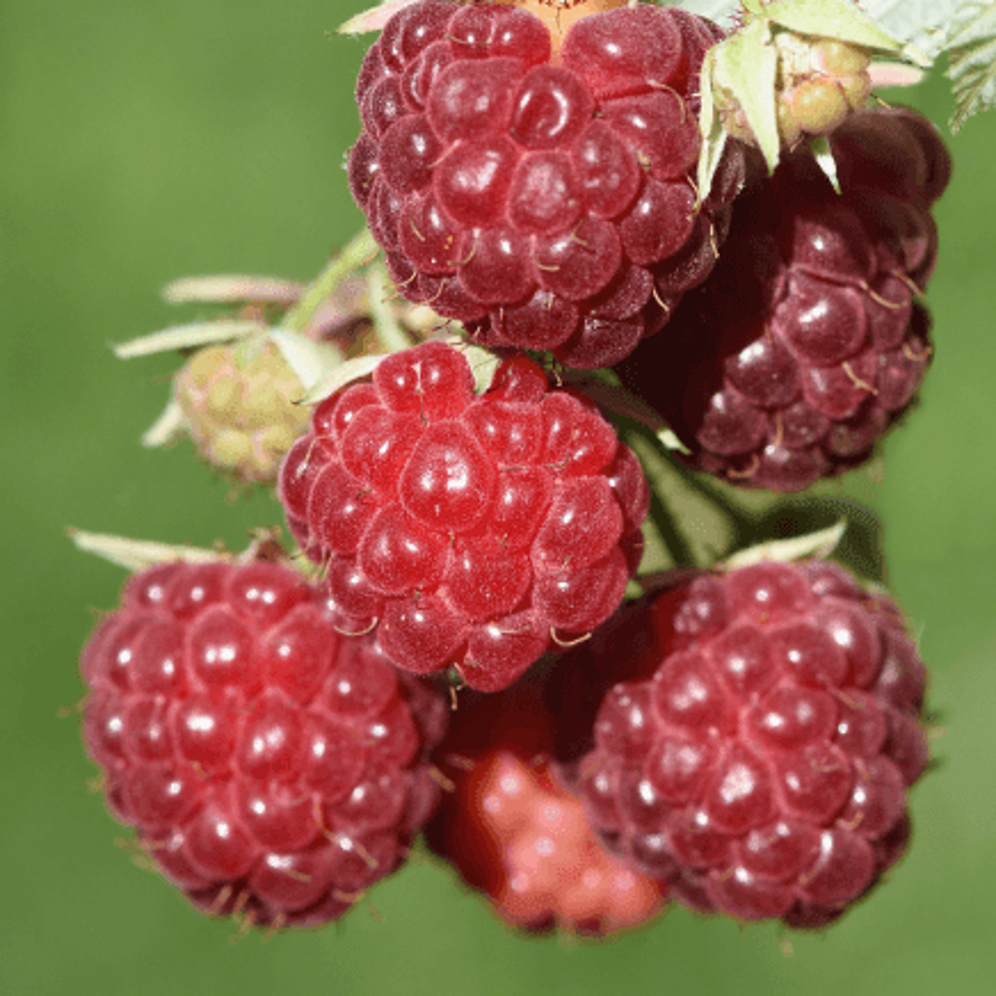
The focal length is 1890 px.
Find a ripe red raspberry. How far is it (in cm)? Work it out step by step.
Pixel: (540, 172)
Opposite edges: (371, 49), (700, 282)
Size in pixels = sqrt((700 - 371)^2 + (282 - 49)^2) = 403 px
Physical size ≈ 1.9 cm
Depth = focal length * physical size / size in pixels = 1890 * 1.9 / 403 = 8.9 cm
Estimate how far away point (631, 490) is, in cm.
9.7
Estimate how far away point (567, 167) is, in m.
0.089
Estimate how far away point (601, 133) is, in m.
0.089
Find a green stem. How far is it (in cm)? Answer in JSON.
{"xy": [332, 279], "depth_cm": 11.9}
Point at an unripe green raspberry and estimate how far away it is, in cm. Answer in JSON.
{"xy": [245, 405], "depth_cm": 12.1}
